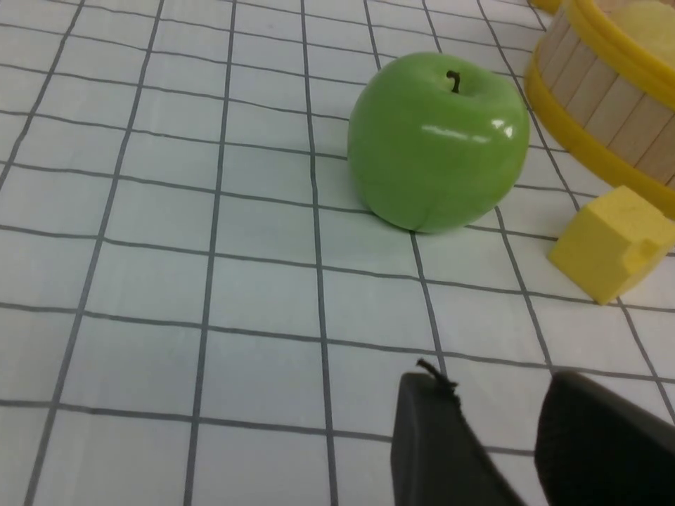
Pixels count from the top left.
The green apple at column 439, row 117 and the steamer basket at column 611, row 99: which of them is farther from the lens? The steamer basket
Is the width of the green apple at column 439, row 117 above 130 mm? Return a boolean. False
